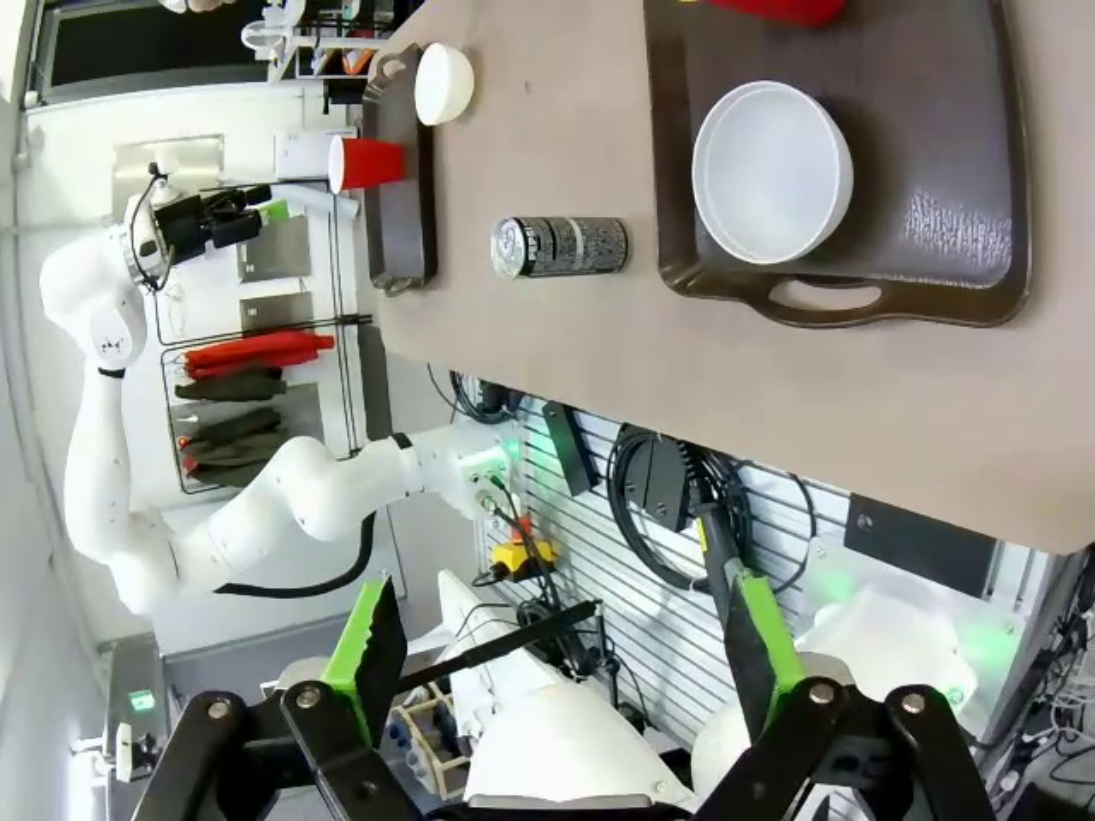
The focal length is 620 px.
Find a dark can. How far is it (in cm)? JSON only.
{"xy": [531, 247], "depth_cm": 47.5}
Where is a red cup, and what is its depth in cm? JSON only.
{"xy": [360, 163], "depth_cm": 84.6}
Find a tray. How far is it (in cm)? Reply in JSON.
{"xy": [914, 77], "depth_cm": 28.1}
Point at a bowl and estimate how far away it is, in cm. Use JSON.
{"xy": [447, 77], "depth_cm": 65.9}
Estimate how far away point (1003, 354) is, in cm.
28.2
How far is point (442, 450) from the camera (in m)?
1.060
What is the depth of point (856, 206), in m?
0.341
